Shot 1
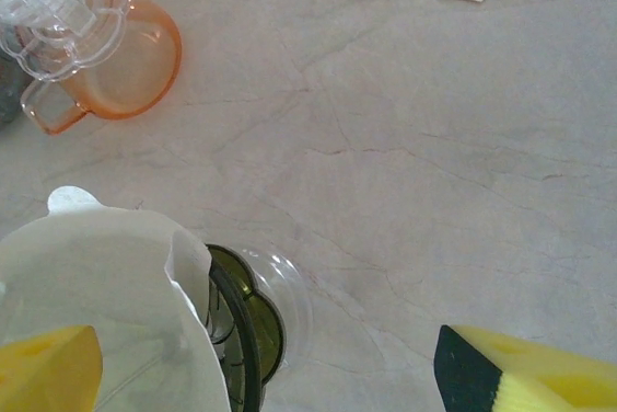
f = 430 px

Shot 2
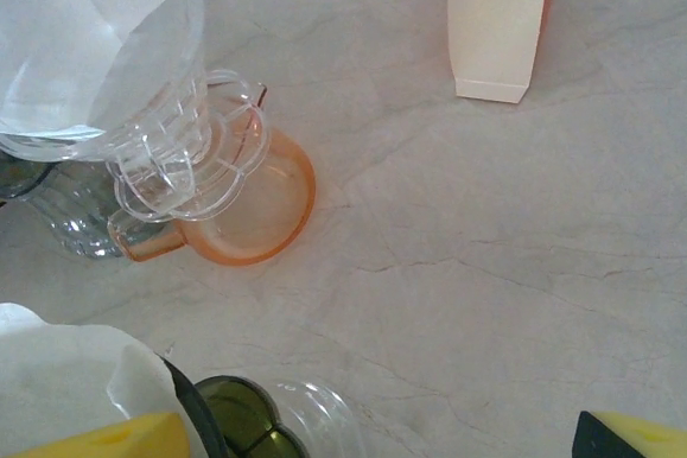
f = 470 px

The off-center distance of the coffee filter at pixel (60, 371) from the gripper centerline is 9 cm left.
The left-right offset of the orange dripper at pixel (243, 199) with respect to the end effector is 10 cm left.
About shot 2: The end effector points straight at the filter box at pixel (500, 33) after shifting 8 cm right and 7 cm up.
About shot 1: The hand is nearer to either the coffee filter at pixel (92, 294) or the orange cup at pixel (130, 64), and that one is the coffee filter.
